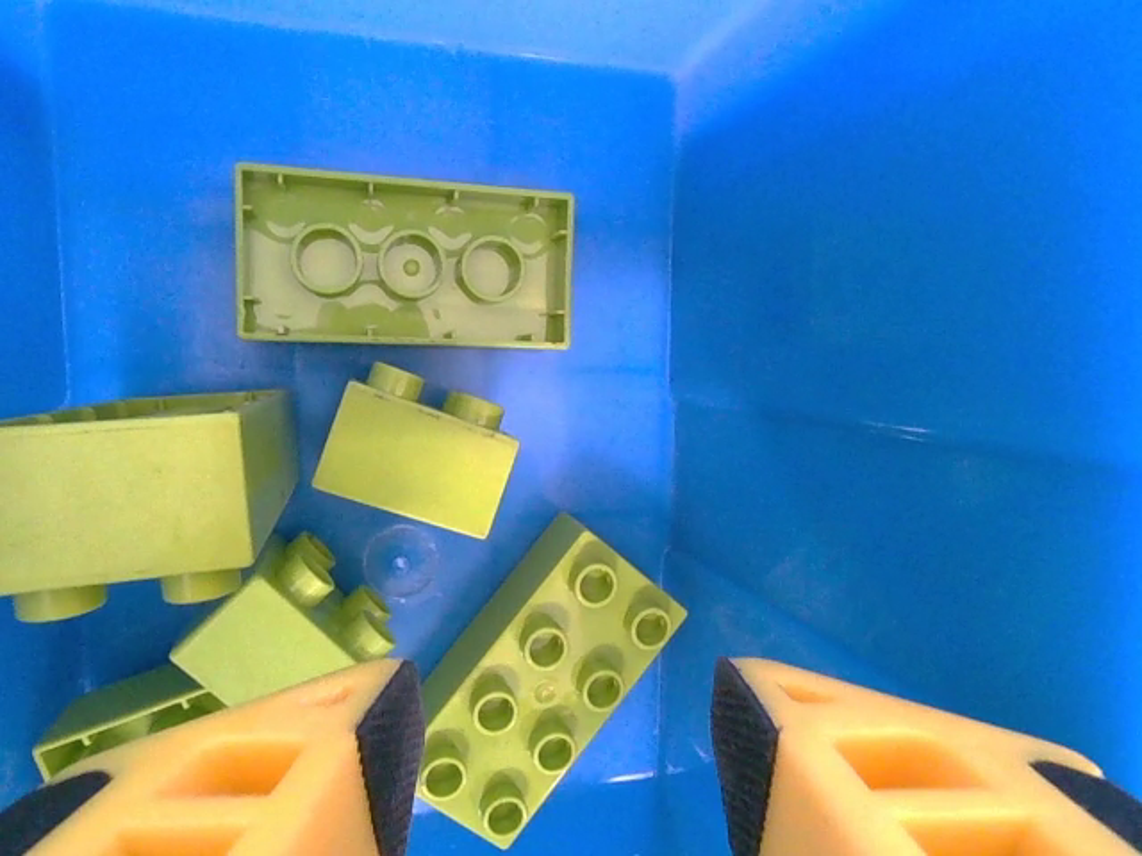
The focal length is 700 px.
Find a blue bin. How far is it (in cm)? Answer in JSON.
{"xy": [843, 400], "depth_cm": 11.0}
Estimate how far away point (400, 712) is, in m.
0.08
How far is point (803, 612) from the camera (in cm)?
12.0
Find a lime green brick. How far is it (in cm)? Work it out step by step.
Position in the image: (557, 650)
Opposite edges: (434, 805), (625, 560)
Apparent size = √((625 - 434)² + (805 - 560)²) = 311 px
Real size ≈ 6.1 cm
Depth = focal length · real size / apparent size = 700 · 6.1 / 311 = 13.7 cm
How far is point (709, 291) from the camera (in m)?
0.15
